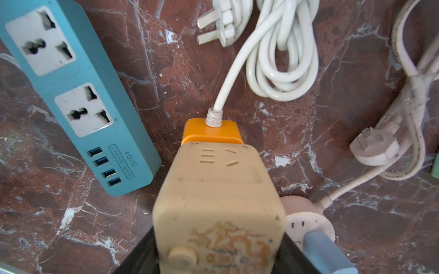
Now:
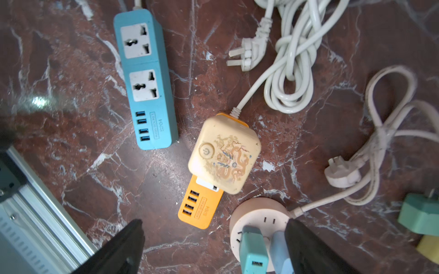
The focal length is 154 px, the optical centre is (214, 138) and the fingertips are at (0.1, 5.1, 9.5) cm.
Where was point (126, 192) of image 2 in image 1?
[117, 241]
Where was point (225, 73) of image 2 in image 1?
[200, 57]
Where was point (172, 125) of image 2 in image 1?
[146, 153]
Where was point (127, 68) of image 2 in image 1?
[47, 91]
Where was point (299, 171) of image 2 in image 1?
[319, 155]
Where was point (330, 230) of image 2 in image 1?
[359, 205]
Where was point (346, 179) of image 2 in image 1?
[385, 155]
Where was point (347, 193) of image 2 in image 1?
[383, 168]
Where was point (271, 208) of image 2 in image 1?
[298, 211]
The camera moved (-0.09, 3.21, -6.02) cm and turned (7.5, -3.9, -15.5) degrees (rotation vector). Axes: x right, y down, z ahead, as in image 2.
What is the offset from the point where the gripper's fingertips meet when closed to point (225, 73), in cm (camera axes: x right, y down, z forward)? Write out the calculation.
Same point in image 1: (200, 57)
Lens distortion: small
Corrected for the turn = (200, 57) rotated by (-7.5, 3.9, 15.5) degrees = (229, 82)
Shift in y = 82 − 73 = 9 px, too small to triangulate
Estimated depth ≈ 21.7 cm
Right of the camera ≈ 1.5 cm
Down from the camera ≈ -8.4 cm
Offset = (right, down, depth) − fingertips = (1.5, -8.4, 21.7) − (0.1, 5.1, 9.5) = (1.4, -13.5, 12.2) cm
Between the fingers? no
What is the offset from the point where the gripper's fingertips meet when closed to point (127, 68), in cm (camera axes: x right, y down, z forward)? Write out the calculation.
Same point in image 1: (47, 91)
Lens distortion: small
Corrected for the turn = (47, 91) rotated by (-7.5, 3.9, 15.5) degrees = (89, 78)
Shift in x = 89 − 127 = -38 px
Pixels from centre = 89 − 214 = -125 px
Depth = (focal length × move right − pixels from centre × move ahead) / shift = (154 × (-0.09) − (-125) × (-6.02)) / (-38) = (-13.86 − 752.5) / (-38) = -766.36 / (-38) = 20.2 cm
Right of the camera ≈ -11.4 cm
Down from the camera ≈ -8.5 cm
Offset = (right, down, depth) − fingertips = (-11.4, -8.5, 20.2) − (0.1, 5.1, 9.5) = (-11.5, -13.6, 10.7) cm
Between the fingers? no
